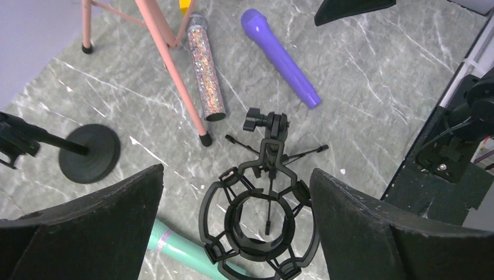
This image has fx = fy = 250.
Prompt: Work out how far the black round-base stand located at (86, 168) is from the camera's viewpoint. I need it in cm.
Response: Close to 45.1 cm.

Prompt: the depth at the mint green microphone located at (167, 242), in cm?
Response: 38.5 cm or so.

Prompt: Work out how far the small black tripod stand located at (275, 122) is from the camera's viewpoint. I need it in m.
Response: Looks like 0.203 m.

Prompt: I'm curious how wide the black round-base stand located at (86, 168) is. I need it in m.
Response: Around 0.113 m across.

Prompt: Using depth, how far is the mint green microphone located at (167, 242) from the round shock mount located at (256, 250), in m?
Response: That's roughly 0.237 m.

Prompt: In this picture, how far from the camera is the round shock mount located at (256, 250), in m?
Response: Roughly 0.199 m.

